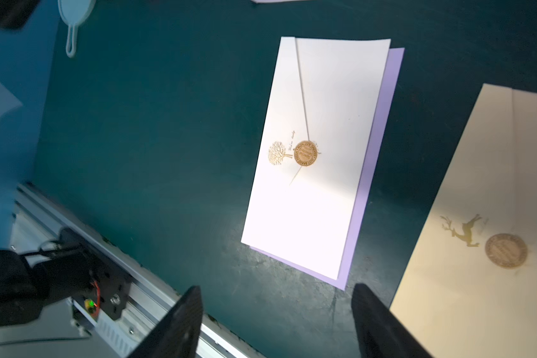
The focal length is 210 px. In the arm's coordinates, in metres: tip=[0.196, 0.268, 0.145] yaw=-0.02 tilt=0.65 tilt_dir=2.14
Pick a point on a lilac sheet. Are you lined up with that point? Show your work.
Lilac sheet: at (375, 148)
Going straight down, the gripper lands at: (324, 240)
Error right in the image ≈ 0.048 m
Error up in the image ≈ 0.087 m
Image right, in the arm's axes = (cos(yaw), sin(yaw)) = (cos(-0.02), sin(-0.02)) = (1.000, -0.020)
Image up, in the arm's axes = (-sin(yaw), cos(yaw)) = (0.020, 1.000)
Move = error right × image right + error up × image up = 0.048 × (1.000, -0.020) + 0.087 × (0.020, 1.000) = (0.050, 0.086) m
Goal = tip + move = (0.196, 0.268) + (0.050, 0.086) = (0.246, 0.354) m
Distance to move = √(0.050² + 0.086²) = 0.099 m
Lined up (within 0.02 m)? 0.099 ≥ 0.02, so no
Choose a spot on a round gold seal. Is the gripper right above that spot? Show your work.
Round gold seal: at (305, 153)
Going straight down, the gripper lands at: (324, 240)
Error right in the image ≈ -0.020 m
Error up in the image ≈ 0.086 m
Image right, in the arm's axes = (cos(yaw), sin(yaw)) = (cos(-0.02), sin(-0.02)) = (1.000, -0.020)
Image up, in the arm's axes = (-sin(yaw), cos(yaw)) = (0.020, 1.000)
Move = error right × image right + error up × image up = -0.020 × (1.000, -0.020) + 0.086 × (0.020, 1.000) = (-0.018, 0.086) m
Goal = tip + move = (0.196, 0.268) + (-0.018, 0.086) = (0.178, 0.354) m
Distance to move = √((-0.018)² + 0.086²) = 0.088 m
Lined up (within 0.02 m)? 0.088 ≥ 0.02, so no
